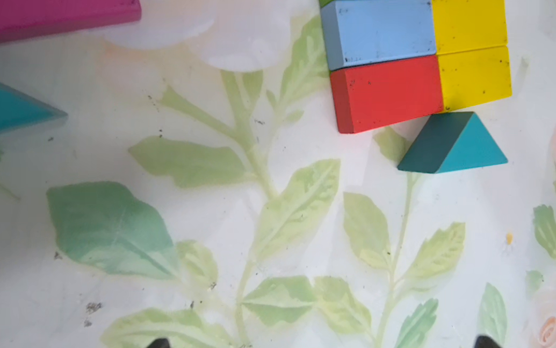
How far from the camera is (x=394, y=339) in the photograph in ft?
0.687

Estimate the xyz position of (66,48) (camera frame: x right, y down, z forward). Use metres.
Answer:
(-0.076, -0.044, 0.142)

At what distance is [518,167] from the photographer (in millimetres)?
237

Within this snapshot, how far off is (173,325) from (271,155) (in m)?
0.080

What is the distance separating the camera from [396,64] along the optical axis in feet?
0.580

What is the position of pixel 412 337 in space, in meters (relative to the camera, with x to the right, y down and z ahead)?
(0.082, 0.092, 0.215)

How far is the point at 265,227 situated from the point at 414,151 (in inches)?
3.65

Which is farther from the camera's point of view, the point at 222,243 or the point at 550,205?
the point at 550,205

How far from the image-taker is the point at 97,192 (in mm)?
150

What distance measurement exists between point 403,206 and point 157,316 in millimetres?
135

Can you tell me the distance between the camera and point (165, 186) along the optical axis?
15.8 centimetres

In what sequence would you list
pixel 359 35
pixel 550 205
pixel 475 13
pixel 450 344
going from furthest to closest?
pixel 550 205, pixel 450 344, pixel 475 13, pixel 359 35

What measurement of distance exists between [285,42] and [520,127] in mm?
182

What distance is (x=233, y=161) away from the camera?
168 millimetres

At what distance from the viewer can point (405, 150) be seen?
0.201 m

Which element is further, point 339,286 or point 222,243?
point 339,286

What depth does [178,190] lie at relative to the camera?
6.31 inches

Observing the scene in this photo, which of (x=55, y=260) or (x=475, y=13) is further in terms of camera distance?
(x=475, y=13)

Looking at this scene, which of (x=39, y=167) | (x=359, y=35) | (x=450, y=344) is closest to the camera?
(x=39, y=167)

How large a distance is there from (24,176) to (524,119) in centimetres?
28.4

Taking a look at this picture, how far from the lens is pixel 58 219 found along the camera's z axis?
0.482 feet

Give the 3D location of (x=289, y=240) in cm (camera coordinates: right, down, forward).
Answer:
(0.7, 3.0, 18.0)
